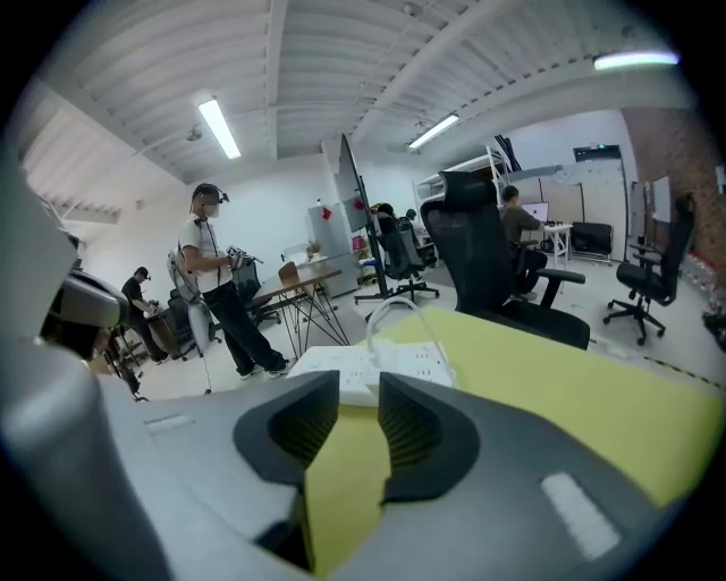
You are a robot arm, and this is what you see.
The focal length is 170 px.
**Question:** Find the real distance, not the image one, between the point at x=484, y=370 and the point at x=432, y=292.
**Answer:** approx. 2.13 m

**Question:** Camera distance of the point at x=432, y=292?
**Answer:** approx. 2.17 m

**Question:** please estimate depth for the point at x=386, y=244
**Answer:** approx. 1.89 m

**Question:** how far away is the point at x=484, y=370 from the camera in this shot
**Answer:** approx. 0.19 m

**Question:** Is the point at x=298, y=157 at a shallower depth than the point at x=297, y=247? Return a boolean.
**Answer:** false

